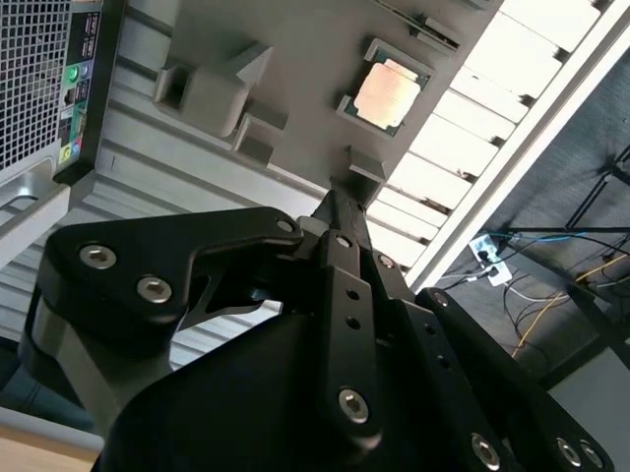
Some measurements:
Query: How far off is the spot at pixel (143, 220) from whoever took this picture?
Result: Its depth is about 0.086 meters.
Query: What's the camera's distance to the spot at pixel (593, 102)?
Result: Roughly 1.100 meters.
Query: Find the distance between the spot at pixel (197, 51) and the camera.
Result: 0.313 meters or so.
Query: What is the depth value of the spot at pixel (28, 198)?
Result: Somewhere near 0.296 meters.
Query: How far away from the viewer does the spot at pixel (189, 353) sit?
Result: It's about 0.507 meters away.
